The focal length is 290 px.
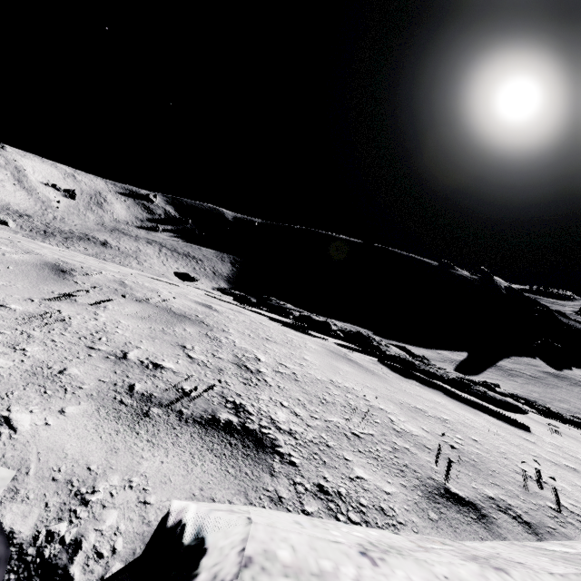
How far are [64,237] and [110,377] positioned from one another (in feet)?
239

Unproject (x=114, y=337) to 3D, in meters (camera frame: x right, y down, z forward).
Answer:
(-1.43, 0.38, 2.36)

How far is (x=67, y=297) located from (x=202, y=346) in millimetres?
1455

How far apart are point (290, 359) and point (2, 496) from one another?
2577 mm

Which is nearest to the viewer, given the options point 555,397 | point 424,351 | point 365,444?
point 365,444

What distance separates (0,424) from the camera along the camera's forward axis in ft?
3.93

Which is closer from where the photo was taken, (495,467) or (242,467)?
(242,467)

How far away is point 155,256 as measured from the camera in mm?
69188

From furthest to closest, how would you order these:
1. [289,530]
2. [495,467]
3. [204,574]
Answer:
[495,467] > [289,530] > [204,574]

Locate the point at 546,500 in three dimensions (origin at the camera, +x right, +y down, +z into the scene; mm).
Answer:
(1845, 1518, 2098)

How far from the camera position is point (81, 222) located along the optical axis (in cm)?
7819

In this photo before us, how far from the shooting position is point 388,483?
5.50 ft

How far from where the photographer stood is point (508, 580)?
1.03 m

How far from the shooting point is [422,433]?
2533 millimetres

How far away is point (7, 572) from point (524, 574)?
1.70 meters

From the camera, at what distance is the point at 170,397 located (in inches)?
70.7

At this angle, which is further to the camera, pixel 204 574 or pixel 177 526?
pixel 177 526

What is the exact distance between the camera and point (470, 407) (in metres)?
4.28

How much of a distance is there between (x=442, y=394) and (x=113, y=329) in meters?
4.53

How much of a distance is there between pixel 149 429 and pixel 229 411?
20.3 inches

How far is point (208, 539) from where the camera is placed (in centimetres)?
96

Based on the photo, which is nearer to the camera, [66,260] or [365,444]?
[365,444]

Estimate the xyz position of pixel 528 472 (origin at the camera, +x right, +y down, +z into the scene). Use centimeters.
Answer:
(203, 155, 247)
